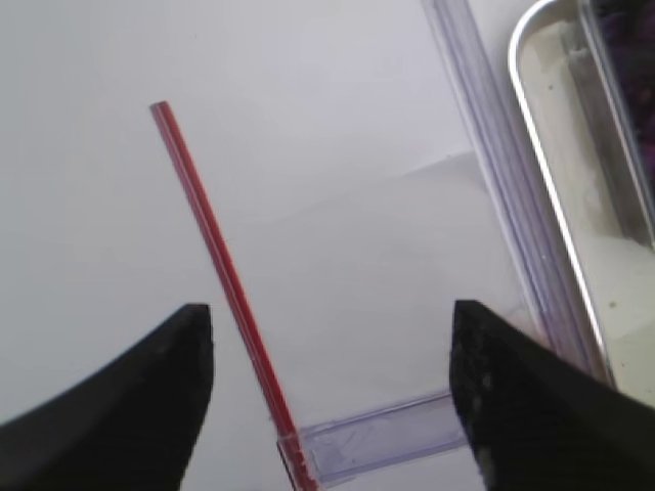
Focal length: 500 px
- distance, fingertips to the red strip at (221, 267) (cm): 18.8
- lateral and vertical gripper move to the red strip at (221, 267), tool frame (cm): left 6.3 and down 6.4
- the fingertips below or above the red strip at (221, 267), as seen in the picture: below
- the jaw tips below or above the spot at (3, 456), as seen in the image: above
